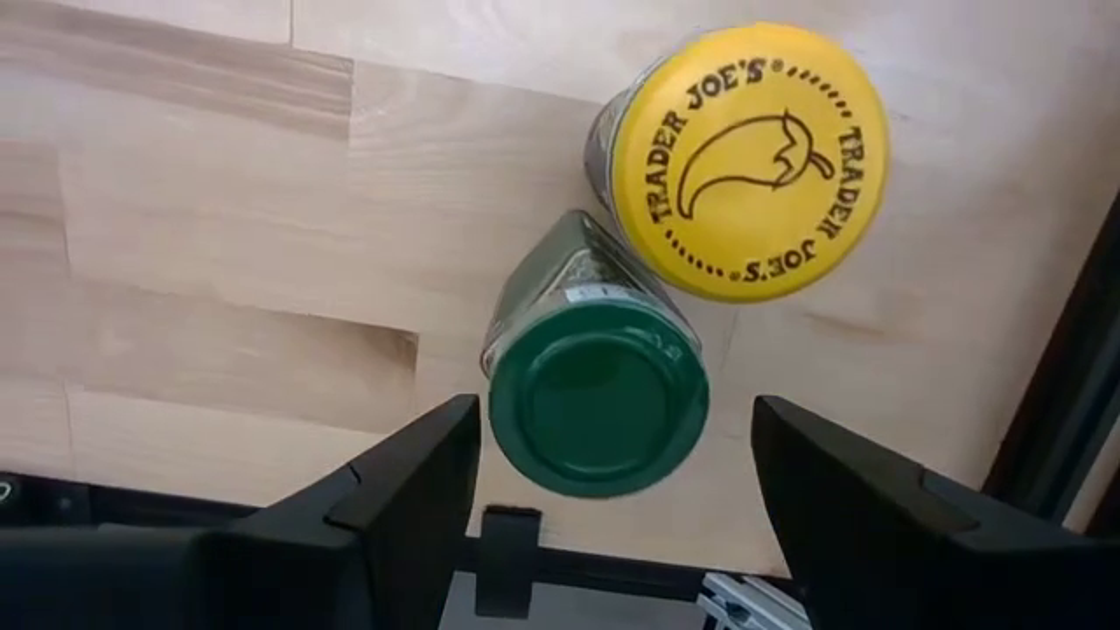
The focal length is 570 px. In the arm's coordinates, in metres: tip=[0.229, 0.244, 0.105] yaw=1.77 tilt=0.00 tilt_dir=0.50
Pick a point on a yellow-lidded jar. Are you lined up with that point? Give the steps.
Yellow-lidded jar: pixel (737, 158)
Going straight down, the gripper lands at: (614, 407)
Error right in the picture ~ 0.020 m
Error up in the picture ~ 0.048 m
Picture right, in the arm's axes = (cos(yaw), sin(yaw)) = (cos(1.77), sin(1.77)) = (-0.198, 0.980)
Picture up, in the arm's axes = (-sin(yaw), cos(yaw)) = (-0.980, -0.198)
Move = error right * picture right + error up * picture up = 0.020 * (-0.198, 0.980) + 0.048 * (-0.980, -0.198) = (-0.051, 0.010) m
New position = tip + move = (0.229, 0.244) + (-0.051, 0.010) = (0.178, 0.254) m
Length of the move = sqrt((-0.051)**2 + 0.010**2) = 0.052 m
Lined up (within 0.02 m)? 0.052 >= 0.02, so no
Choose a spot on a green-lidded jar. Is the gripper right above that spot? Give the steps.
Green-lidded jar: pixel (592, 366)
Going straight down, the gripper lands at: (614, 407)
Error right in the picture ~ -0.004 m
Error up in the picture ~ 0.009 m
Picture right, in the arm's axes = (cos(yaw), sin(yaw)) = (cos(1.77), sin(1.77)) = (-0.198, 0.980)
Picture up, in the arm's axes = (-sin(yaw), cos(yaw)) = (-0.980, -0.198)
Move = error right * picture right + error up * picture up = -0.004 * (-0.198, 0.980) + 0.009 * (-0.980, -0.198) = (-0.008, -0.006) m
New position = tip + move = (0.229, 0.244) + (-0.008, -0.006) = (0.221, 0.238) m
Length of the move = sqrt((-0.008)**2 + (-0.006)**2) = 0.010 m
Lined up (within 0.02 m)? 0.010 < 0.02, so yes
